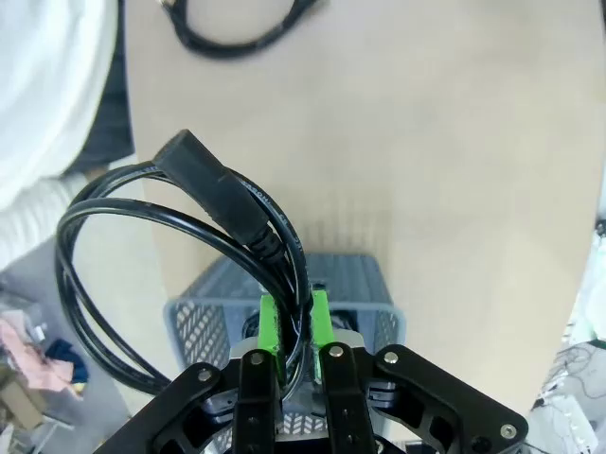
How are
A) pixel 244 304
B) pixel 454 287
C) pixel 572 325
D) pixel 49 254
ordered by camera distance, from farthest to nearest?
1. pixel 49 254
2. pixel 572 325
3. pixel 454 287
4. pixel 244 304

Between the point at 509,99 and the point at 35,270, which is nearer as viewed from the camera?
the point at 509,99

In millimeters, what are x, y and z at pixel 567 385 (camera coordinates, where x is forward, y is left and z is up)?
(1479, -1580, -922)

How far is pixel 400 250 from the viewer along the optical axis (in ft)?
1.29

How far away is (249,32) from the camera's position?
31.8 centimetres

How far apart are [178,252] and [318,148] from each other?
0.728ft

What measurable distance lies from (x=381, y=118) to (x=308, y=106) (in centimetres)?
7.7

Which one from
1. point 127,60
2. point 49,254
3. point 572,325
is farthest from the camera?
point 49,254

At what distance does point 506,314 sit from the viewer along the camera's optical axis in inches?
16.21

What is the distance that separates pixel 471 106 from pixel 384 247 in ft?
0.62

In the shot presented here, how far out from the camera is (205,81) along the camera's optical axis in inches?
13.50

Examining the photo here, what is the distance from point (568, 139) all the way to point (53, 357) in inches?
105.19

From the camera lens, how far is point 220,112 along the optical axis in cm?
35.5

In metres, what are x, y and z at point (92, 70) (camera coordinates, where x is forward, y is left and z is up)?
(0.298, 0.235, 0.179)

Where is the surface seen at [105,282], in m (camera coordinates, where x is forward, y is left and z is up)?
(1.599, 1.058, -0.265)

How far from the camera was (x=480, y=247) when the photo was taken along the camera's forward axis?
15.01 inches

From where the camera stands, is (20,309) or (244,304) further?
(20,309)

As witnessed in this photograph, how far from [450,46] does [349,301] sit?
279mm

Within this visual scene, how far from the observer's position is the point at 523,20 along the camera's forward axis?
0.903ft

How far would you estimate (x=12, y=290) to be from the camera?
1.75m

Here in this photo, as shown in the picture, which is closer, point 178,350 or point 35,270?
point 178,350

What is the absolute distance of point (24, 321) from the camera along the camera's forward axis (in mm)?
1627

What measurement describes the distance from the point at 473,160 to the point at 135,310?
176.3cm
